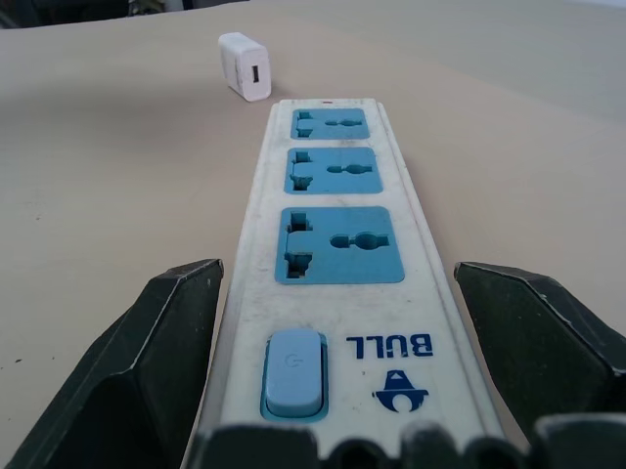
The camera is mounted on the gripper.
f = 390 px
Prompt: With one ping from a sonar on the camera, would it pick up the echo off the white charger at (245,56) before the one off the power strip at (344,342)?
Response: No

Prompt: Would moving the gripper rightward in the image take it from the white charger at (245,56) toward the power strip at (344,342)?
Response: Yes

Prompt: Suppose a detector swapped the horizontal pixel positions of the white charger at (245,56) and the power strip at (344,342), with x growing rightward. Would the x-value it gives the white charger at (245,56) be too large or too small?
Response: Too large

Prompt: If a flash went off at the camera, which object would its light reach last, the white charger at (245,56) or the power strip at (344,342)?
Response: The white charger

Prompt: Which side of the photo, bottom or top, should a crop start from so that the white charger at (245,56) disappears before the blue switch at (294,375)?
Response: Top

